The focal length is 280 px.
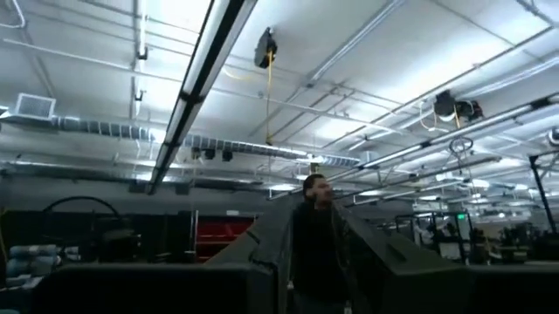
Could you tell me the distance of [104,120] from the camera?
3335 mm

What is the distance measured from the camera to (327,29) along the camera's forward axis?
2456 mm

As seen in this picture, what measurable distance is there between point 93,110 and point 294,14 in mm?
2726

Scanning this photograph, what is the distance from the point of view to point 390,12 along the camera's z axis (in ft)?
7.538

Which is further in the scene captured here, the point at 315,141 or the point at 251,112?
the point at 315,141

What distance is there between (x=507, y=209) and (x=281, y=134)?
13.230 ft

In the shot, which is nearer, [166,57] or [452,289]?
[452,289]

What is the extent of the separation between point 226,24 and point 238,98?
1968 mm

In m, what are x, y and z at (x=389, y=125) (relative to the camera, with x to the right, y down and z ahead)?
(1.614, -0.489, 4.140)

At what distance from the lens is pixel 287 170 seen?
5146 mm

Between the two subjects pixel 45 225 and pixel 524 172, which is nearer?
pixel 45 225

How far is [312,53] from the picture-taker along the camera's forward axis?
2.752m

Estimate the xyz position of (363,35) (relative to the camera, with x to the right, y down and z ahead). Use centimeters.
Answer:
(74.5, -110.0, 250.5)

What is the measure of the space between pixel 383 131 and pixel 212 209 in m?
3.024

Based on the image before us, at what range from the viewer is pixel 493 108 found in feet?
12.124

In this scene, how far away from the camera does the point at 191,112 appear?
2336mm

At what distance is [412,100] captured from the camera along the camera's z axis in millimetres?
3560

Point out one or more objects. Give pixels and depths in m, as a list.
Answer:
- ceiling (358, 131): 4.280 m
